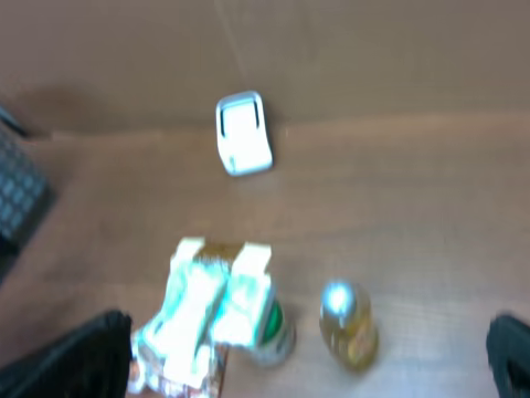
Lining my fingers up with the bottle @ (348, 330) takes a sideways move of 2.8 centimeters right.
